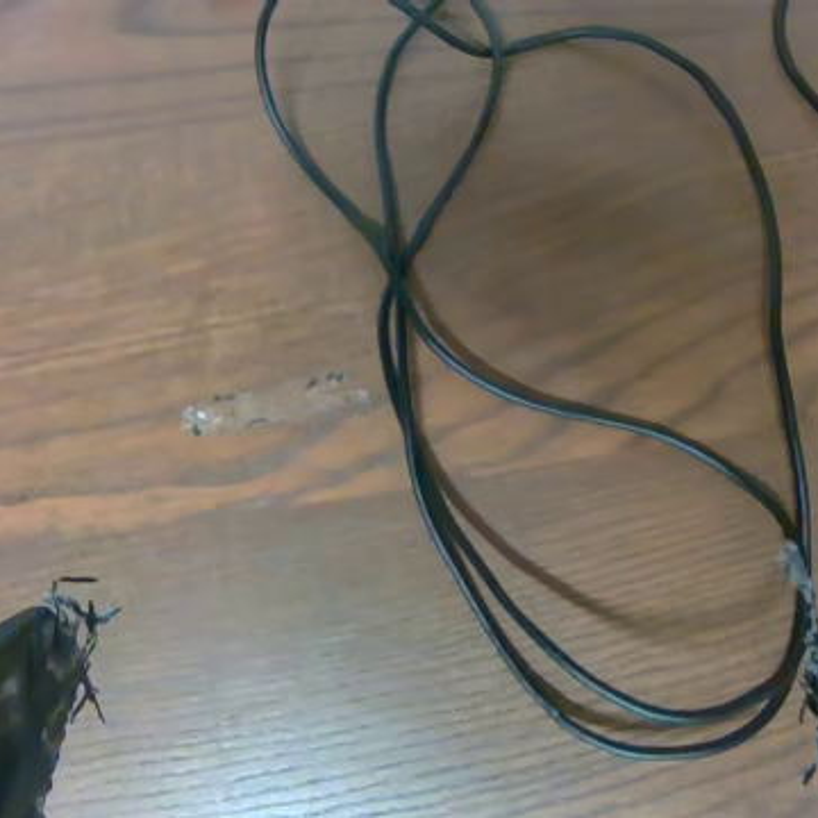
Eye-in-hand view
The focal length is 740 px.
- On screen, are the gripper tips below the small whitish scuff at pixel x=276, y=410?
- Yes.
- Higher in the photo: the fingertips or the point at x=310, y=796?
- The fingertips.
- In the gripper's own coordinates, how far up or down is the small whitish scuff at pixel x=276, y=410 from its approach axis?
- Down by 6.5 cm.
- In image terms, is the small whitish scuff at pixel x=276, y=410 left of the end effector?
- Yes.
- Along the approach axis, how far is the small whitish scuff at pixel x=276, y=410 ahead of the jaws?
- About 22.0 cm.
